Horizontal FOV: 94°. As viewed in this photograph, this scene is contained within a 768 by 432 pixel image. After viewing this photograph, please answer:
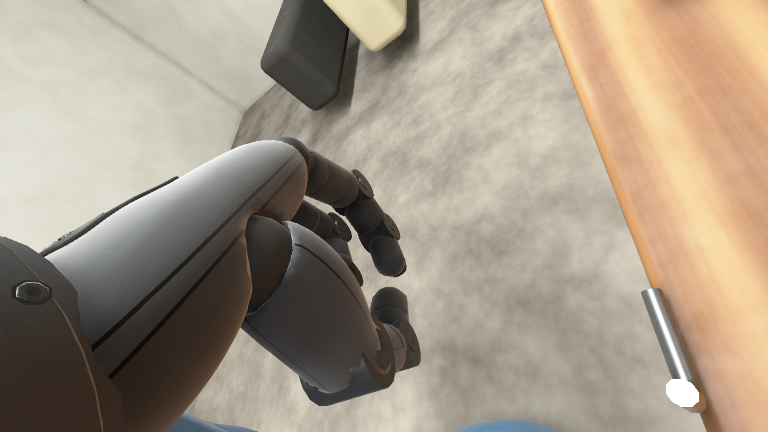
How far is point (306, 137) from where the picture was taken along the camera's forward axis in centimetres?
263.5

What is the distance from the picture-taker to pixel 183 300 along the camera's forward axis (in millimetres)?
61

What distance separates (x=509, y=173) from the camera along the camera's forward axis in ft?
4.19

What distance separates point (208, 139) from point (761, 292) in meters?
4.14

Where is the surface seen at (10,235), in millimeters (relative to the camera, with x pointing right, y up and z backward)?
(-2445, -128, -2331)

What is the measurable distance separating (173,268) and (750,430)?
0.23 meters

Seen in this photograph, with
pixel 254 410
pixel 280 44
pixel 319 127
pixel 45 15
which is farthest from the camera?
pixel 45 15

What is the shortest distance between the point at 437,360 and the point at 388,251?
3.546 feet

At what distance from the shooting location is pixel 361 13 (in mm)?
1920

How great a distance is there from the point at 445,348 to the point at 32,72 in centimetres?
361.6

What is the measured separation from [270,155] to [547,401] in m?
1.02

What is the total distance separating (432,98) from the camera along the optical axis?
1.79 metres

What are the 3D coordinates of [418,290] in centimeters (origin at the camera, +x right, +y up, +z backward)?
(12.7, -27.5, -131.4)

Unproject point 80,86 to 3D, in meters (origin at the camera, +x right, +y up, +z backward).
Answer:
(-2.505, 1.069, -2.939)

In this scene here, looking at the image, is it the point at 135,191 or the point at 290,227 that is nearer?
the point at 290,227

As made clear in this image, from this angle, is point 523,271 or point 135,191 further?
point 135,191

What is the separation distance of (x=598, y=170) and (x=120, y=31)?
13.754ft

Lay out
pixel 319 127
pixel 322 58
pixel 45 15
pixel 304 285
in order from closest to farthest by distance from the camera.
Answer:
pixel 304 285
pixel 322 58
pixel 319 127
pixel 45 15

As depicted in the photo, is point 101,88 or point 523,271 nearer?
point 523,271

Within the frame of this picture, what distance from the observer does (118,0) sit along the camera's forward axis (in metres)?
3.17

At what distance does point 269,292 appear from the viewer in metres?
0.08

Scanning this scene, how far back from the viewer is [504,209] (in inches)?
48.14

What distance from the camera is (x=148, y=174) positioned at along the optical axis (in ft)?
10.25
